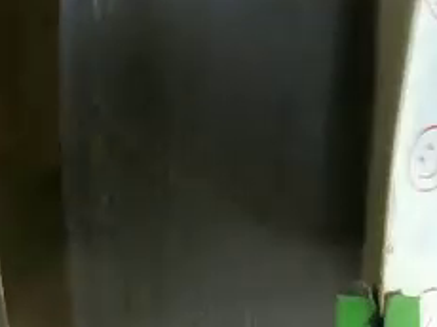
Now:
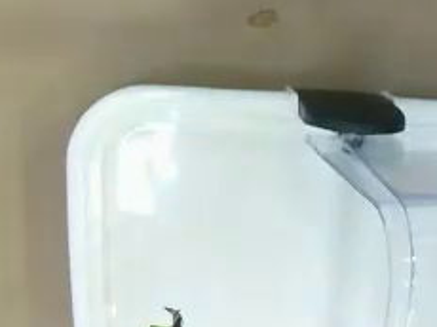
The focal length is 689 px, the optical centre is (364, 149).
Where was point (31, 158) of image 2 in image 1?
out of view
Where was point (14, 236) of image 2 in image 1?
out of view
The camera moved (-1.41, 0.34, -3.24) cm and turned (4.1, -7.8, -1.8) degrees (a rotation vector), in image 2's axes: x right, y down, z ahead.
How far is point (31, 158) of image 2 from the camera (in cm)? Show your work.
In image 1: out of view, so can't triangulate
Depth ≈ 37.2 cm
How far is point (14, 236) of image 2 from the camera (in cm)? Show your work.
In image 1: out of view, so can't triangulate
Depth ≈ 37.9 cm
